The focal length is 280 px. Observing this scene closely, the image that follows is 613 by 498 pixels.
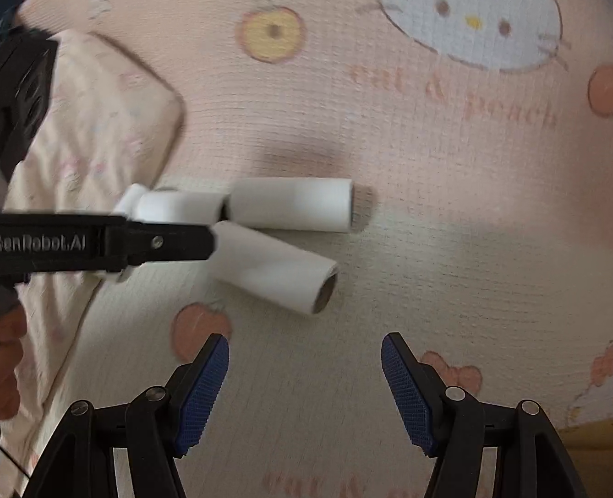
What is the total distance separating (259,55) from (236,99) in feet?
0.180

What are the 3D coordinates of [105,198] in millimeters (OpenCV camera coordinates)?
(-216, -57, 244)

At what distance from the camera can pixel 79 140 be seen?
0.744 ft

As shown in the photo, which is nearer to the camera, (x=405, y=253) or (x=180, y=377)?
(x=180, y=377)

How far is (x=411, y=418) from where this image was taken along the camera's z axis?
7.4cm

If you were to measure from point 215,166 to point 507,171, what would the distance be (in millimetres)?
309

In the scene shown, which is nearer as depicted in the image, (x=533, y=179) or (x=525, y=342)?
(x=525, y=342)

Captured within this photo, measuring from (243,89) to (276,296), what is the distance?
21.0 cm

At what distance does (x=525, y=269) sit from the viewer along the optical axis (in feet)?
0.638

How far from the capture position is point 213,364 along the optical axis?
91 millimetres

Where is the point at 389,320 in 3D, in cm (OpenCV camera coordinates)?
(6.2, 5.3, 19.9)

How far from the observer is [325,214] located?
0.729ft

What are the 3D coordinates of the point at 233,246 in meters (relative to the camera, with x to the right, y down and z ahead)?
(-0.057, -0.003, 0.215)

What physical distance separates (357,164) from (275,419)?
0.234 m

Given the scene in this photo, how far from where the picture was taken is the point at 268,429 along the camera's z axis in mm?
171

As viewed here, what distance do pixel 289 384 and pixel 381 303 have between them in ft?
0.299

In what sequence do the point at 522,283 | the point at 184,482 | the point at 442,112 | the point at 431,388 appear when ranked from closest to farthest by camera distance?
the point at 431,388 → the point at 184,482 → the point at 522,283 → the point at 442,112

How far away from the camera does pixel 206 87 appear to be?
0.851 feet

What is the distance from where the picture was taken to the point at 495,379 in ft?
0.523

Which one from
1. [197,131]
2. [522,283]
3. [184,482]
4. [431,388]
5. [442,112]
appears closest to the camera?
[431,388]

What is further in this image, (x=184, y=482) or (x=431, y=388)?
(x=184, y=482)

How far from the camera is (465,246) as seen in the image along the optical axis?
216 mm

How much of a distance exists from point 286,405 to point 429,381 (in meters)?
0.134
